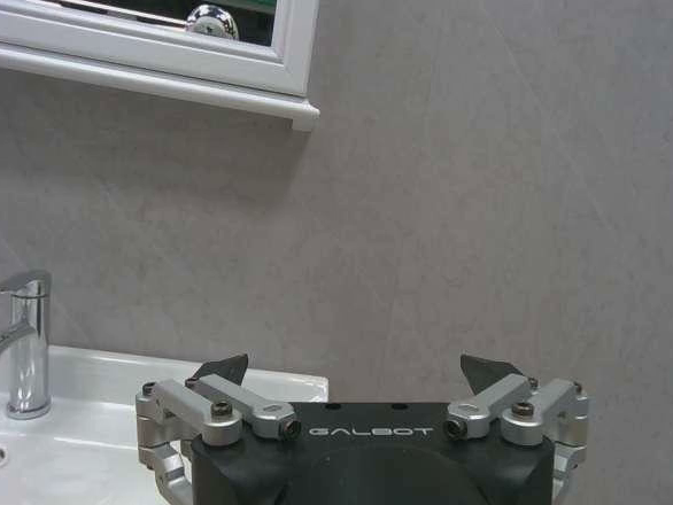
how far the surface at (632, 271) from the surface at (486, 36)
Give it in cm.
44.1

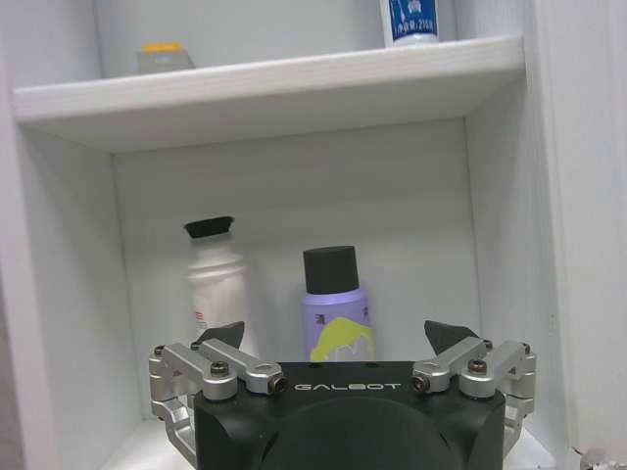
how far the surface at (381, 164) from the surface at (451, 170)
Give it in cm.
5.2

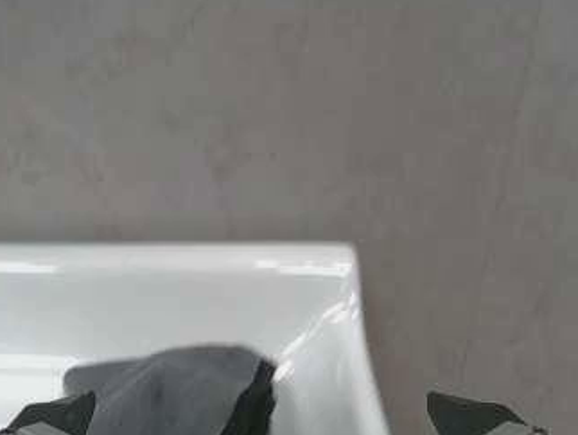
how far the surface at (124, 155) from the surface at (105, 263)
Give it in cm.
5.8

